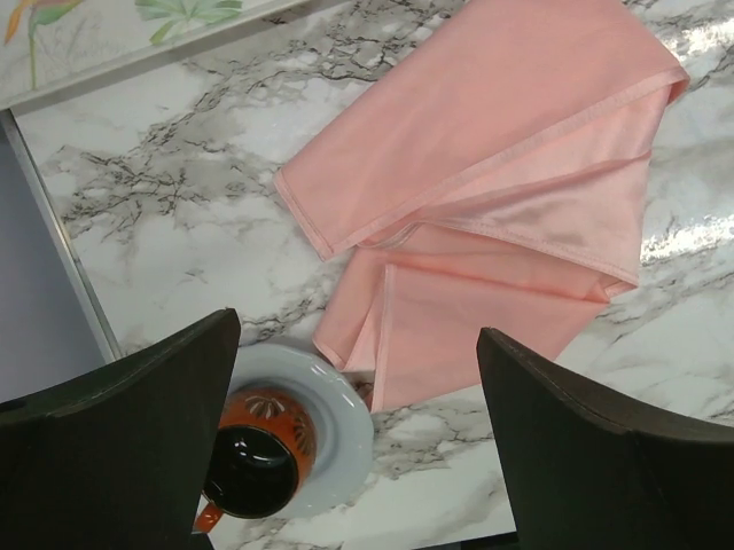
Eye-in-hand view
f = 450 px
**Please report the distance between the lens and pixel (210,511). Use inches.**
about 12 in

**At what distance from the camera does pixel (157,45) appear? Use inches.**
about 12 in

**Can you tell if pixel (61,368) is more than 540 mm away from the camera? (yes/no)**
no

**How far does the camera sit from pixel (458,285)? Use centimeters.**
about 29 cm

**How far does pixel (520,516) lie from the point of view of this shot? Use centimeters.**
about 11 cm

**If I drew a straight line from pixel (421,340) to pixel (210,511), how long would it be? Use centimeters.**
about 19 cm

